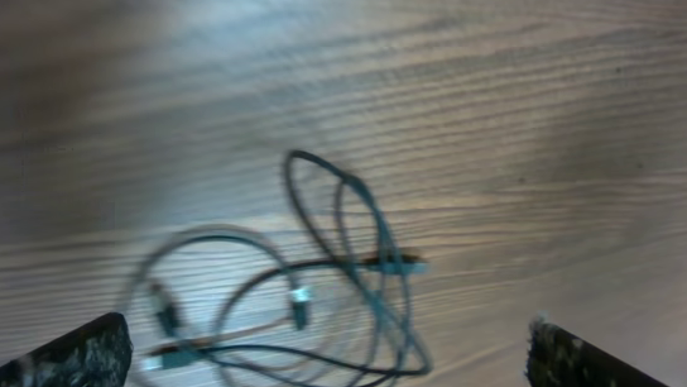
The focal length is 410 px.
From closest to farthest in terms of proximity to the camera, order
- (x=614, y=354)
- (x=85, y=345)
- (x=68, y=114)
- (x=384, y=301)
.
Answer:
(x=85, y=345), (x=68, y=114), (x=384, y=301), (x=614, y=354)

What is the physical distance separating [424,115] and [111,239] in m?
0.205

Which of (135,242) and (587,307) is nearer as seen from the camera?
(135,242)

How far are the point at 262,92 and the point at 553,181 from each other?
0.814 feet

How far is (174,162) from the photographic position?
0.739 ft

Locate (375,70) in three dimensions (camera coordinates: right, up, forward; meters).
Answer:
(0.019, 0.074, 0.249)

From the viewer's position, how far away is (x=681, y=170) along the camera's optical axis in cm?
39.5

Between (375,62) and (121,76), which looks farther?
(375,62)

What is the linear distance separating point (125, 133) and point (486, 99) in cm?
22.8

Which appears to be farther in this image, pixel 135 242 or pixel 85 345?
pixel 135 242

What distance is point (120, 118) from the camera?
0.681 feet

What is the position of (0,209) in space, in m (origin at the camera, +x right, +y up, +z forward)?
(-0.175, -0.008, 0.203)

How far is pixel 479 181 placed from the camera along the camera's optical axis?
0.309 meters

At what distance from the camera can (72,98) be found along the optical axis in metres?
0.197

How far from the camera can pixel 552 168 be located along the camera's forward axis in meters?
0.332

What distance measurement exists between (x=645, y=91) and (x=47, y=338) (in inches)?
18.39

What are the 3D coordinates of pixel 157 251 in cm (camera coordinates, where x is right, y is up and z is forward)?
(-11.0, -3.4, 24.0)

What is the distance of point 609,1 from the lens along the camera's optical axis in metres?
0.293

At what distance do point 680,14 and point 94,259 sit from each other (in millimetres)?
449

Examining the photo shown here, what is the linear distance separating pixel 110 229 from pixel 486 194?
0.258 meters

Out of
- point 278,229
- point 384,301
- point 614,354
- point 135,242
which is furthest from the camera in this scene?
point 614,354

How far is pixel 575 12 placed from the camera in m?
0.286

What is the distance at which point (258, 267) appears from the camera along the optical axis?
26.8 centimetres
